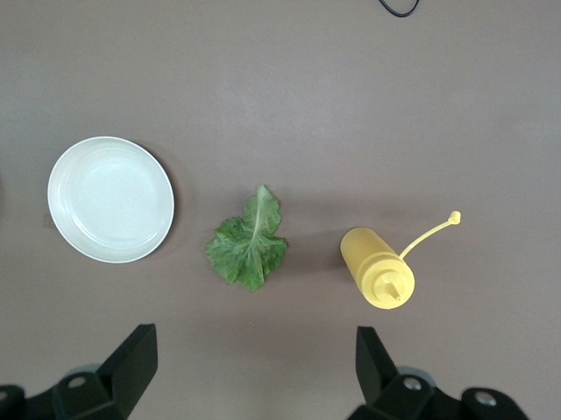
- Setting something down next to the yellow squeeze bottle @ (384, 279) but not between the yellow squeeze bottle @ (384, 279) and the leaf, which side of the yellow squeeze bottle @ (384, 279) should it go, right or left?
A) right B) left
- A) right
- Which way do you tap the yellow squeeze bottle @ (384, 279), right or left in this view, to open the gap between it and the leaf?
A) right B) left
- A) right
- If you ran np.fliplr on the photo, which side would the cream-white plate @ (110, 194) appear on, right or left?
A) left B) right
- B) right
